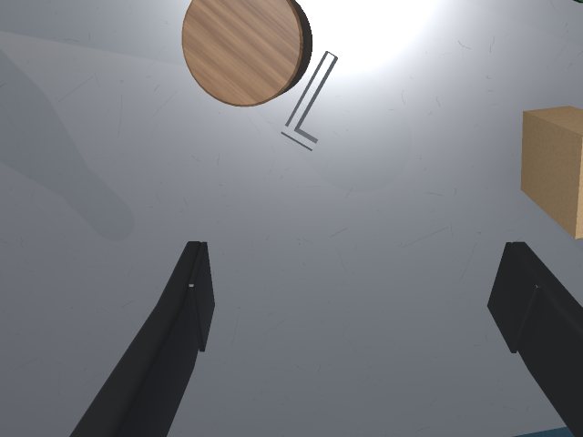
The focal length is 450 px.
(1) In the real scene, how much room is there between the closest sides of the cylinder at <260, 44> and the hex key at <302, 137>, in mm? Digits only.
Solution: 4
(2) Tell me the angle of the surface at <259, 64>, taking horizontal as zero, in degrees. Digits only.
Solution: 0
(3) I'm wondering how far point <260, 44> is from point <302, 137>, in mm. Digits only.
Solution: 64
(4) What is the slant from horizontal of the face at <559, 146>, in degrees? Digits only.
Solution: 90
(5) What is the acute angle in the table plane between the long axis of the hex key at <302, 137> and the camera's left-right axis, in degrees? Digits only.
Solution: 61
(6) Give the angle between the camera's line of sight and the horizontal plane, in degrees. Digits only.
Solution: 67
